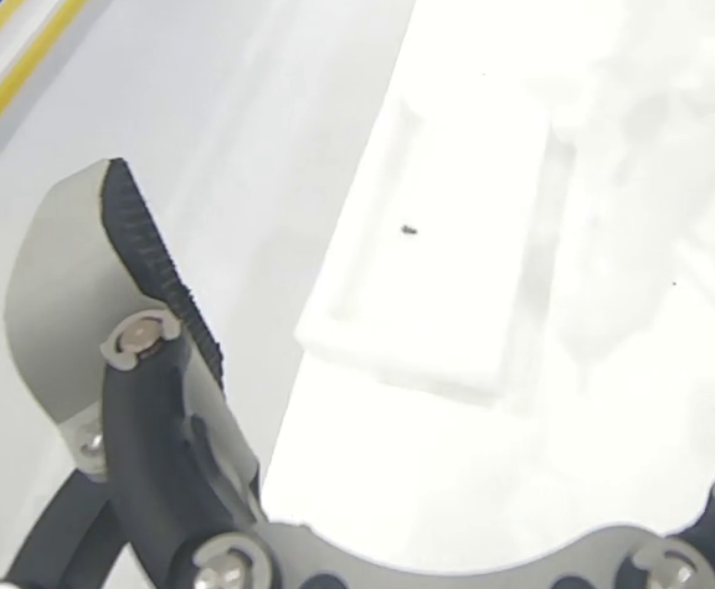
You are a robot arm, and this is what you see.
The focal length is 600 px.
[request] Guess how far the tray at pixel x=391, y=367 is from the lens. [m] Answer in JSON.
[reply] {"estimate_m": 0.459}
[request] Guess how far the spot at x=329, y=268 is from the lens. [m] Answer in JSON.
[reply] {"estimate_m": 0.496}
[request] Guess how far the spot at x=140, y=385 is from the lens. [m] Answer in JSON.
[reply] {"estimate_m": 0.090}
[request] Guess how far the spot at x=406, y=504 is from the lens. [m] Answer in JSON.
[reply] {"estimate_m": 0.444}
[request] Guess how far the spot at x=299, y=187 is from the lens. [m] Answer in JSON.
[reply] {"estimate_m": 1.406}
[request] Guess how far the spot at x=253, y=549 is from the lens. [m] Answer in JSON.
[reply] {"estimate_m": 0.069}
